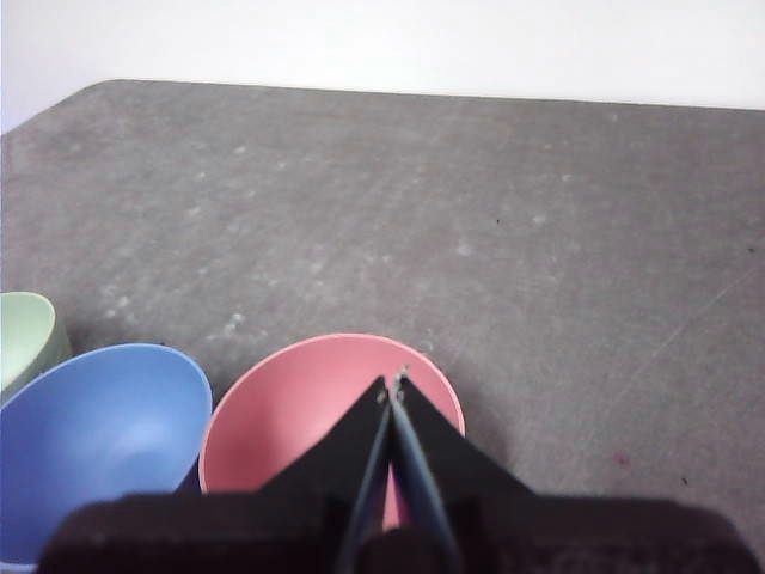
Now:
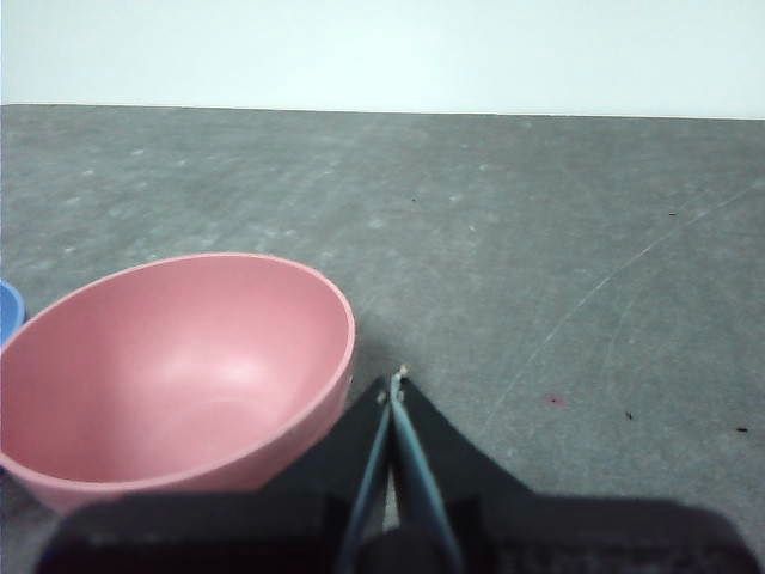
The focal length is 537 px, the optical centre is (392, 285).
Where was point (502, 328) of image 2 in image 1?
[580, 380]
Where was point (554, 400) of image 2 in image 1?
[622, 461]
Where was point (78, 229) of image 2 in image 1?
[205, 246]
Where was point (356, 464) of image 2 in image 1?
on the gripper
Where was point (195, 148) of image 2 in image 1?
[291, 146]
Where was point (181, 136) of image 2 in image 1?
[275, 129]
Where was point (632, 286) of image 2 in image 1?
[703, 339]
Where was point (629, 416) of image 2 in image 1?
[684, 482]
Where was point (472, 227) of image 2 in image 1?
[555, 258]
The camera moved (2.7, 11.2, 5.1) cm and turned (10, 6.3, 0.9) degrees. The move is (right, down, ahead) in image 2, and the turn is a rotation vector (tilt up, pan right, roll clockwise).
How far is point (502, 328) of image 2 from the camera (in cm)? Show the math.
In image 1: (580, 380)
Lens distortion: small
Corrected for the turn = (580, 380) rotated by (-10, -6.3, -0.9) degrees = (525, 473)
Disparity in y = 473 - 328 = 145 px
Pixels from centre = 473 - 285 = 188 px
Depth = (focal length * move down - pixels from centre * move ahead) / disparity = (537 * 11.2 - 188 * 5.1) / 145 = (6014.4 - 958.8) / 145 = 5055.6 / 145 = 34.9 cm
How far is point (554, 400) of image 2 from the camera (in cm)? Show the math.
In image 1: (622, 461)
Lens distortion: small
Corrected for the turn = (622, 461) rotated by (-10, -6.3, -0.9) degrees = (573, 559)
Disparity in y = 559 - 400 = 159 px
Pixels from centre = 559 - 285 = 274 px
Depth = (focal length * move down - pixels from centre * move ahead) / disparity = (537 * 11.2 - 274 * 5.1) / 159 = (6014.4 - 1397.4) / 159 = 4617 / 159 = 29.0 cm
